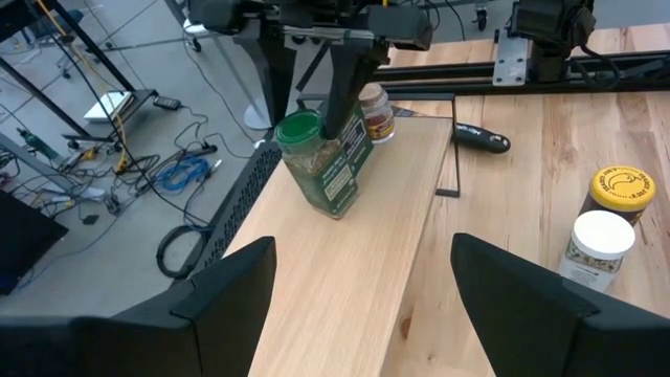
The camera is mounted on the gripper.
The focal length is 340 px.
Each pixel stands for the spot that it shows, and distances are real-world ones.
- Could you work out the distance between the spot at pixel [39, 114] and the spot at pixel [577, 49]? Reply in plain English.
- Measured in 3D, the distance from the spot at pixel [39, 114] to the spot at pixel [577, 49] is 415 centimeters.
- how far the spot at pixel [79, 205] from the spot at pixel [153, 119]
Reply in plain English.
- Straight-line distance, the spot at pixel [79, 205] to the spot at pixel [153, 119]: 81 centimeters.
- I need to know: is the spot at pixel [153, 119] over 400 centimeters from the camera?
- no
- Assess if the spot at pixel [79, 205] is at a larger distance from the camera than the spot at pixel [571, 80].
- yes
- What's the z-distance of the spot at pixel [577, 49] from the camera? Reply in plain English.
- Seen from the camera, the spot at pixel [577, 49] lies at a depth of 59 centimeters.
